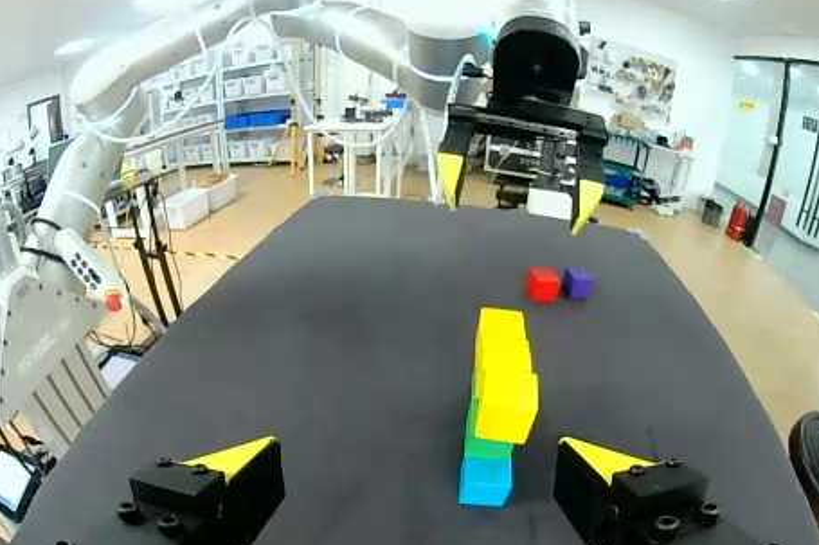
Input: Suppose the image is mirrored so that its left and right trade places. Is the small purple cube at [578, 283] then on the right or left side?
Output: left
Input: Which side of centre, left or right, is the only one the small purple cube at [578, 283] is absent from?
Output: left
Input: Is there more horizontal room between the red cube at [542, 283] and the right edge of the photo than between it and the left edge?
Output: no
